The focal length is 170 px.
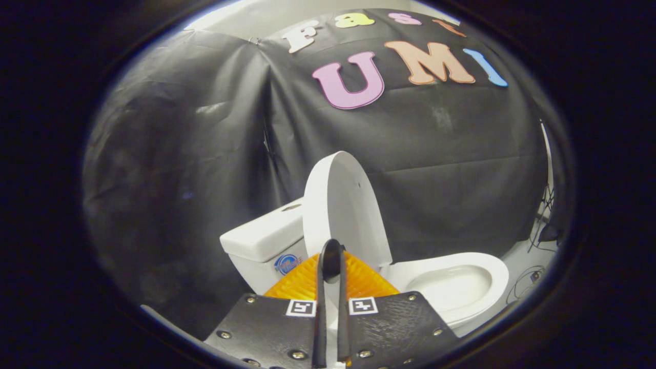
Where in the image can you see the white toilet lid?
(341, 199)

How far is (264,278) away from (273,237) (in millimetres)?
85

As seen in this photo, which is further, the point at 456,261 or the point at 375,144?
the point at 375,144

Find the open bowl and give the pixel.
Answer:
(451,287)

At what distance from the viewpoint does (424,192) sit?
0.612 metres

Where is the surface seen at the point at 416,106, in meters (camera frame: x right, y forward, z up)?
(0.332, 0.528, 0.385)

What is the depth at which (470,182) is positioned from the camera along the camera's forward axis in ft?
1.682

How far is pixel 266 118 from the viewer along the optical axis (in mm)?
676

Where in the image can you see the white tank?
(264, 236)

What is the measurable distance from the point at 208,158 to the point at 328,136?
19.97 inches

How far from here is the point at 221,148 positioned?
1.613 ft

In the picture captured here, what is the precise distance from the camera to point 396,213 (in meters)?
0.685

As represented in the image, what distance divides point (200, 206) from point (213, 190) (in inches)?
3.01

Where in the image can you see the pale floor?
[520,256]

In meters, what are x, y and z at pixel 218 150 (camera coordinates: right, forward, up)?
(-0.407, 0.484, 0.167)

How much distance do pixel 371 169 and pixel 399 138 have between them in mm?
187

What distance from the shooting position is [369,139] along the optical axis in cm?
65.1

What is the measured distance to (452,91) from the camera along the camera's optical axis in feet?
1.407

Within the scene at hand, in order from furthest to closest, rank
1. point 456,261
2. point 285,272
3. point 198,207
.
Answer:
point 198,207
point 456,261
point 285,272

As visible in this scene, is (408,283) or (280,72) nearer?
(408,283)

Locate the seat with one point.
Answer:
(495, 271)

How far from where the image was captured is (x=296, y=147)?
0.718 m
